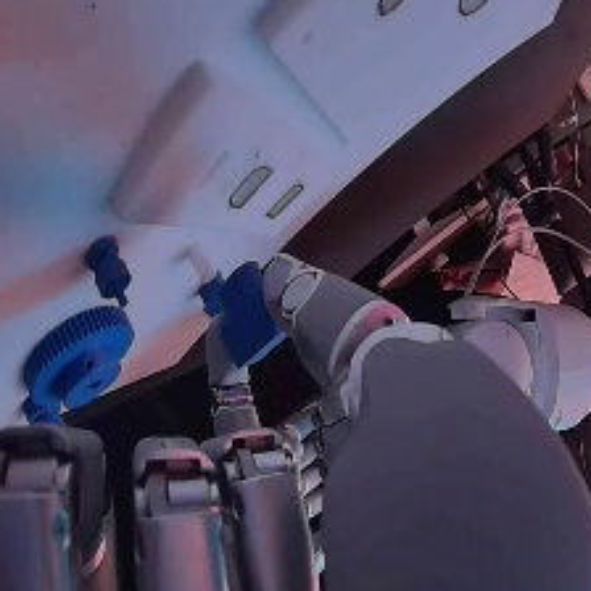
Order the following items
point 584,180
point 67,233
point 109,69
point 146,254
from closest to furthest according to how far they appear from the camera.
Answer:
point 109,69 < point 67,233 < point 146,254 < point 584,180

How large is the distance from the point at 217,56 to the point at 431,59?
0.114 meters

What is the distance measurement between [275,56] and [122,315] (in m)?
0.122

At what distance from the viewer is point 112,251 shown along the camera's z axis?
13.3 cm

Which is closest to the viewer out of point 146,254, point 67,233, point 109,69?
point 109,69

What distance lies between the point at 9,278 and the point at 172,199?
63 millimetres

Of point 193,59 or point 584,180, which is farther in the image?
point 584,180

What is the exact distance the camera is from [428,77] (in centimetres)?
17.9

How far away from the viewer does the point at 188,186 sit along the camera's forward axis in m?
0.133

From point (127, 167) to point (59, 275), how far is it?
0.046 metres

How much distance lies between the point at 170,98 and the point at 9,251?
0.062 meters

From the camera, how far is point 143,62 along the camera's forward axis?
0.281ft

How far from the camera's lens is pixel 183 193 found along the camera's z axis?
0.440ft

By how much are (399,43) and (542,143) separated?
0.656 metres

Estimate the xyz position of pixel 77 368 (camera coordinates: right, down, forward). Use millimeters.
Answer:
(-106, 23, 155)

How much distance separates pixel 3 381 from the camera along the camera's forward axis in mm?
137

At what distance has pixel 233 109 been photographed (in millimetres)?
119

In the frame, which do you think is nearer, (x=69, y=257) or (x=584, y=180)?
(x=69, y=257)

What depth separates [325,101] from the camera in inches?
5.73

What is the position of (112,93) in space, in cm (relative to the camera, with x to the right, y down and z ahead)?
(-4.8, -4.5, 8.6)

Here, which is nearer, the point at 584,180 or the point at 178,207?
the point at 178,207

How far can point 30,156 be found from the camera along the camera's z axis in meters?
0.078

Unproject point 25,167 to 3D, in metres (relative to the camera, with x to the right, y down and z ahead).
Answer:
(-0.070, -0.031, 0.079)
